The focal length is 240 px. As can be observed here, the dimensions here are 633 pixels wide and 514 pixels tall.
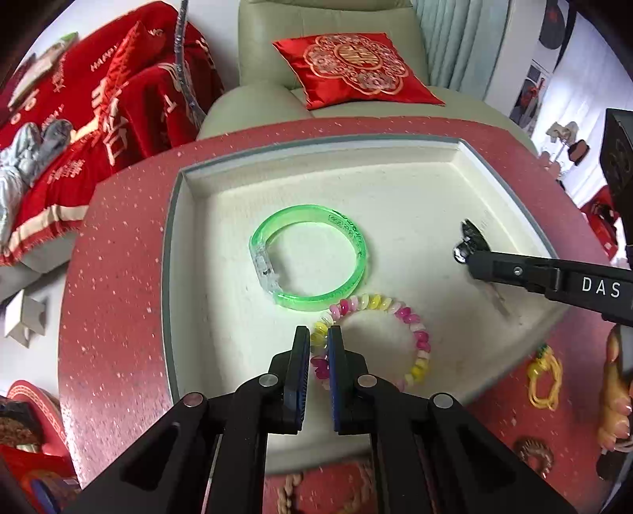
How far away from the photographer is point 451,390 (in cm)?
12.3

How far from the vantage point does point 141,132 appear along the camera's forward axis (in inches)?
15.42

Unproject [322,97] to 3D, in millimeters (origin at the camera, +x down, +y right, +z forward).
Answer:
(-440, 9, 506)

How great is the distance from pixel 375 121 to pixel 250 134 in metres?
0.169

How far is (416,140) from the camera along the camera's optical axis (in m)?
0.209

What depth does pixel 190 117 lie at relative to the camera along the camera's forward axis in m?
0.449

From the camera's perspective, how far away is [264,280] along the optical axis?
14.9 centimetres

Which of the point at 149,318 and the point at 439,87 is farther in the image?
the point at 439,87

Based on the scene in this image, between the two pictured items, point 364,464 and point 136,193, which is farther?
point 136,193

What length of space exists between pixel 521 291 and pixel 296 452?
21.1 centimetres

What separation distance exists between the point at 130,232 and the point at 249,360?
17.2cm

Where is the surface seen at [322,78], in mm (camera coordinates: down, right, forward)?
(-502, 9, 494)

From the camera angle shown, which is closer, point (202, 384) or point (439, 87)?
point (202, 384)

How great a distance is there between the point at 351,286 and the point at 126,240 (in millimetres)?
206

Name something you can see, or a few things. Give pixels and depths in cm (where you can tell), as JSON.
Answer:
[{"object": "green bangle", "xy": [313, 257]}, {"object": "braided rope bracelet", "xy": [284, 502]}, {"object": "brownish ring", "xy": [534, 455]}, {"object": "white tray", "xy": [174, 253], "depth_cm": 13.2}, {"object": "red cushion", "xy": [356, 67], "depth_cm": 48.8}, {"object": "black hair clip", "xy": [469, 241], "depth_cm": 15.9}]

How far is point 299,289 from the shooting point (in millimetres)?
152

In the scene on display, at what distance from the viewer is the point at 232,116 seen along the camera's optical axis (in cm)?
39.1

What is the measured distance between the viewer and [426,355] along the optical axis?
5.19 inches
